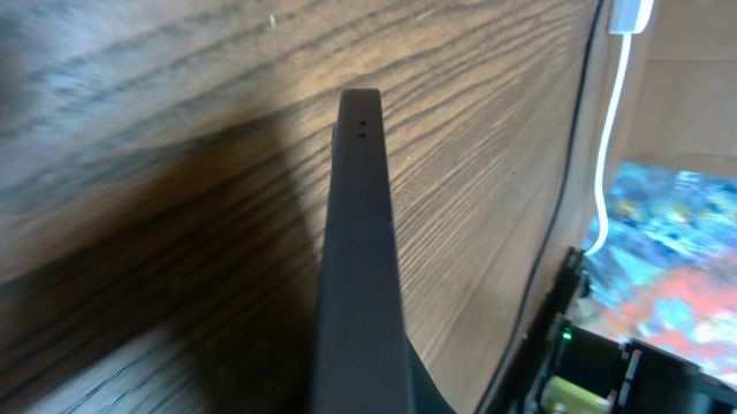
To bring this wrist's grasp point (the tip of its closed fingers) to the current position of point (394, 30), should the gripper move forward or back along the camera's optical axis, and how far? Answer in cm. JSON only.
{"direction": "forward", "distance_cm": 2.9}

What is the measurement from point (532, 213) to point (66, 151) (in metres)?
0.317

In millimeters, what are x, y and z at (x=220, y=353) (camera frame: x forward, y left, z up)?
(102, 41, -40)

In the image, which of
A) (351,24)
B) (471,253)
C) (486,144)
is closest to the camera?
(351,24)

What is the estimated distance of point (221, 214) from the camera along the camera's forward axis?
0.092 m

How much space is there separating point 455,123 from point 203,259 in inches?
4.93

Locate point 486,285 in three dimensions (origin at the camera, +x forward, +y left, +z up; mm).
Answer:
(268, -84, -56)

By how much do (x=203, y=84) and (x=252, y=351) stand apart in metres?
0.076

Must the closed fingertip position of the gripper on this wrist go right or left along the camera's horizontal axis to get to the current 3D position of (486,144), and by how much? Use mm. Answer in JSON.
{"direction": "right", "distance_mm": 65}

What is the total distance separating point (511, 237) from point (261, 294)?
22.7cm

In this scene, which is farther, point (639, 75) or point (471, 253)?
point (639, 75)

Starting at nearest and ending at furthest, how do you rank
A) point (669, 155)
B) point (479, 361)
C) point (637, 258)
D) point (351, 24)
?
point (351, 24) < point (479, 361) < point (669, 155) < point (637, 258)

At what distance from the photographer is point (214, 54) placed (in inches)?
3.21

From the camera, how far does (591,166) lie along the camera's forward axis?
48.3 cm

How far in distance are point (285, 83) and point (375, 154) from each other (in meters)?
0.034

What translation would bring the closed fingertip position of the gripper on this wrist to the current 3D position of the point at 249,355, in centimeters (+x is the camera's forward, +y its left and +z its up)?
(1.5, 3.5, -1.0)

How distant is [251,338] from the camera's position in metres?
0.109

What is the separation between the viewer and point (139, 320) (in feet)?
0.271

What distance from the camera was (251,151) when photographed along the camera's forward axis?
94 mm

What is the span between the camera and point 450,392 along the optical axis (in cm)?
26.8

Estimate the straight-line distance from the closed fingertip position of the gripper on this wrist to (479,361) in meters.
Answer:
0.246

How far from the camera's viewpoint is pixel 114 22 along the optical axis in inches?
2.61

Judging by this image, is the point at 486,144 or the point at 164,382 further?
the point at 486,144

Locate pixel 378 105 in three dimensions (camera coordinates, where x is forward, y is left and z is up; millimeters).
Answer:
(100, -2, 28)

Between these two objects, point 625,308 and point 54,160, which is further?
point 625,308

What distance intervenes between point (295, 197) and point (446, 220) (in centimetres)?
10.2

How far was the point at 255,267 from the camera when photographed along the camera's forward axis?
10.4 centimetres
